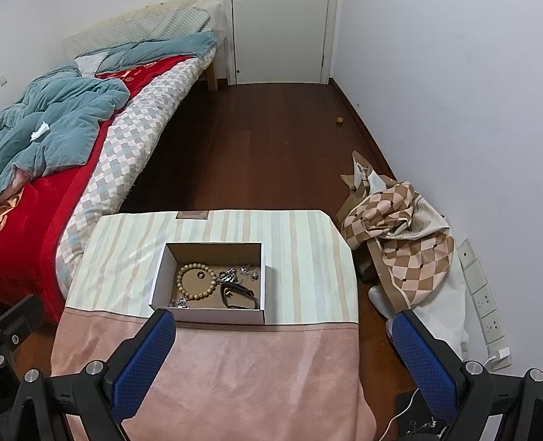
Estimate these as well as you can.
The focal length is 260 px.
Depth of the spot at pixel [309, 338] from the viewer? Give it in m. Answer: 0.389 m
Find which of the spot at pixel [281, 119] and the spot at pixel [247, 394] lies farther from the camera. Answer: the spot at pixel [281, 119]
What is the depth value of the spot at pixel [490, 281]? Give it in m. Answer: 0.556 m
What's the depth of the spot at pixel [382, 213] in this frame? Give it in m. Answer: 0.769 m
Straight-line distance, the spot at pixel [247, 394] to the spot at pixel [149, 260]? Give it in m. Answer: 0.316 m
